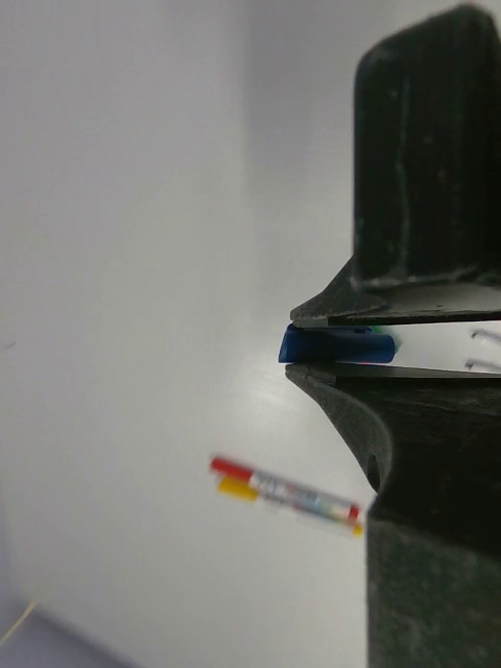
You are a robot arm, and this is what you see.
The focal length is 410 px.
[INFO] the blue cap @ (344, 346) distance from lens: 15 cm
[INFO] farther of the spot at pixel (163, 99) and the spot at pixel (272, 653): the spot at pixel (272, 653)
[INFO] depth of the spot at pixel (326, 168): 28 cm
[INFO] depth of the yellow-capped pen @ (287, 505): 39 cm
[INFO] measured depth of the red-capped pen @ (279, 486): 38 cm
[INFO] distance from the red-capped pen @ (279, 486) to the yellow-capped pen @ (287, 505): 2 cm
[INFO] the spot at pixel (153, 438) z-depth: 43 cm
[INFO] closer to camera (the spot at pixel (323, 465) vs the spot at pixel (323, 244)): the spot at pixel (323, 244)
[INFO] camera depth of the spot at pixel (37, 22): 32 cm
